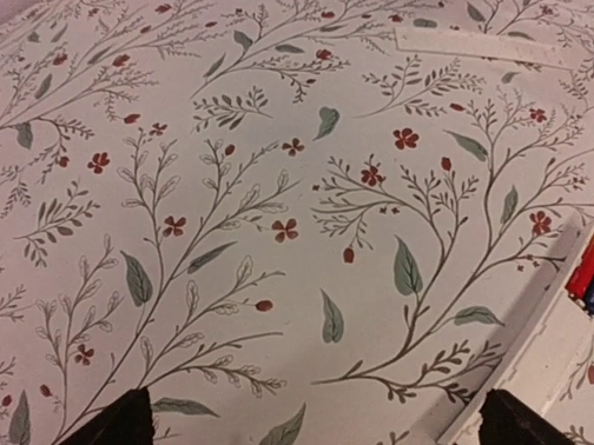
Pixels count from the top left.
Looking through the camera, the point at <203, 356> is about 7 in away.
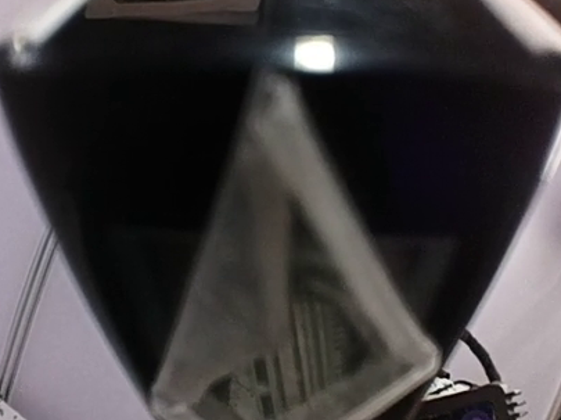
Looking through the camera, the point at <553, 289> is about 29 in away.
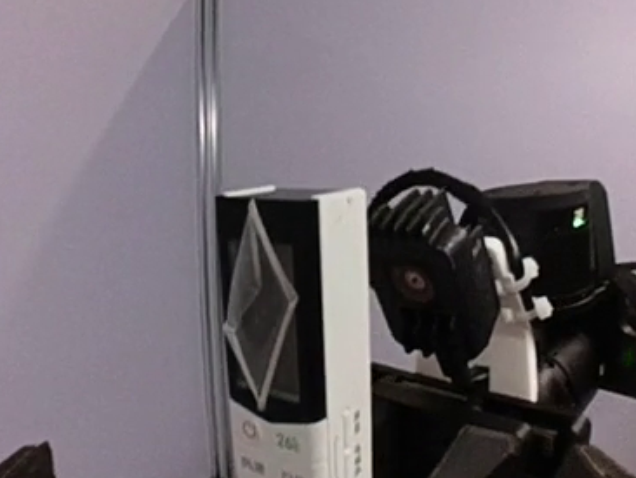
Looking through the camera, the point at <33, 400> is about 28 in away.
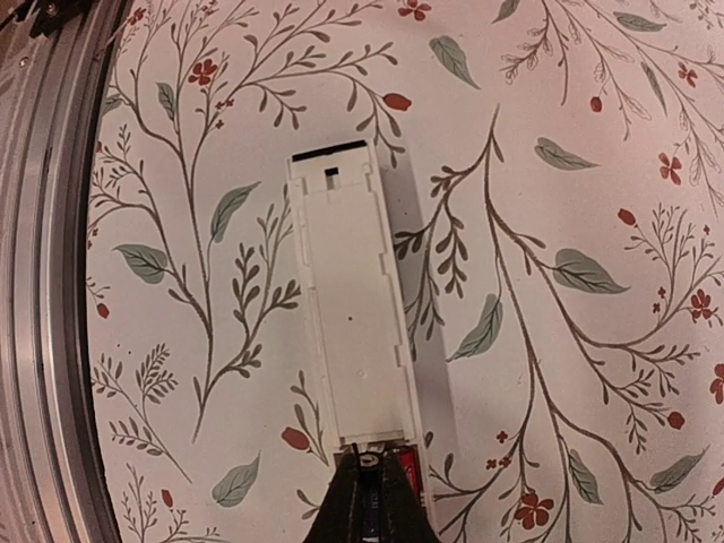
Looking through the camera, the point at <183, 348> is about 5 in away.
